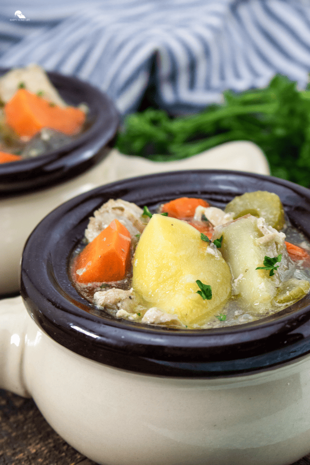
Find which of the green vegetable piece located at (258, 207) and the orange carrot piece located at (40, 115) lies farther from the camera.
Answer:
the orange carrot piece
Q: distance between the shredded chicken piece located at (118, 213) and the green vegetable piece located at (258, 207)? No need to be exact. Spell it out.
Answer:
six centimetres
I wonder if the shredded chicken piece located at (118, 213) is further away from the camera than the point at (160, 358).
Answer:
yes
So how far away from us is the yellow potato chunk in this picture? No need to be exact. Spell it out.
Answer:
twenty-eight centimetres
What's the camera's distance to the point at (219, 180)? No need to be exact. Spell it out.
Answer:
thirty-five centimetres
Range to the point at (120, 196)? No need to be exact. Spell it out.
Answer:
thirty-four centimetres
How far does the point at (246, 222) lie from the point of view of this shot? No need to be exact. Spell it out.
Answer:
thirty centimetres
